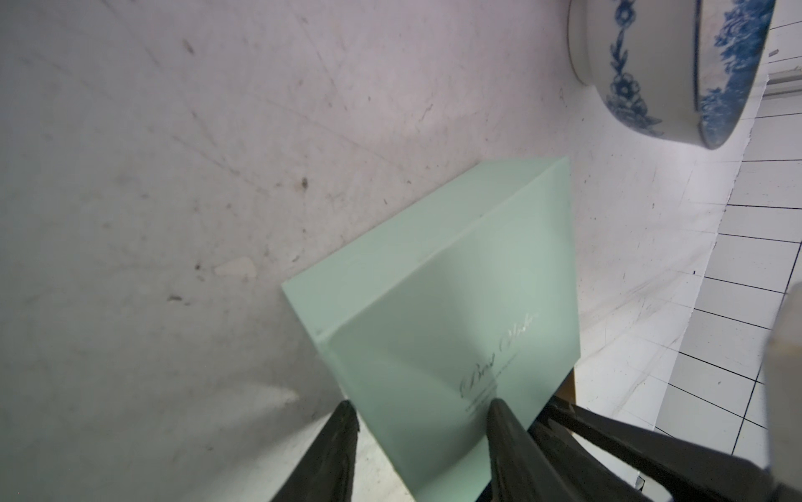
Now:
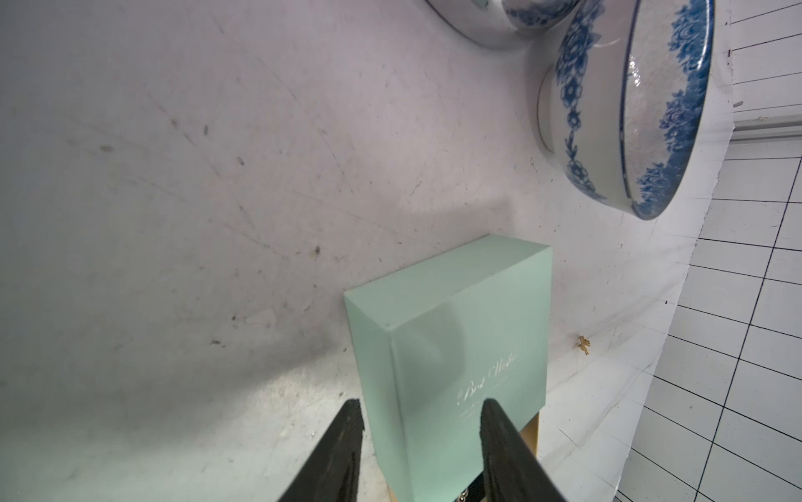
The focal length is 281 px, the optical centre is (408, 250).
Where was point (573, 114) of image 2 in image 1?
[624, 6]
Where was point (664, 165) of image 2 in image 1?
[722, 89]
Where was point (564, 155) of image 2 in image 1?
[607, 70]
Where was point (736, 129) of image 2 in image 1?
[770, 83]
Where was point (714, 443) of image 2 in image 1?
[746, 419]
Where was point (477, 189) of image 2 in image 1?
[499, 121]
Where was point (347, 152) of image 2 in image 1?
[337, 53]
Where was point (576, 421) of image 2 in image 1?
[603, 398]
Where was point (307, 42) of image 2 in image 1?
out of view
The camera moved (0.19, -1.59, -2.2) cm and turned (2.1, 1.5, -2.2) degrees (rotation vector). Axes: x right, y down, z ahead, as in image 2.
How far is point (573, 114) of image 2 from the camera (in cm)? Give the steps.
Match in image 1: (624, 6)
Lens distortion: small, but non-square pixels can throw off triangulation
Depth by eye ≈ 12.2 cm
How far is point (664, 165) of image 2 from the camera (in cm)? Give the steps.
Match in image 1: (722, 89)
Lens distortion: small, but non-square pixels can throw off triangulation
Depth by eye ≈ 16.9 cm
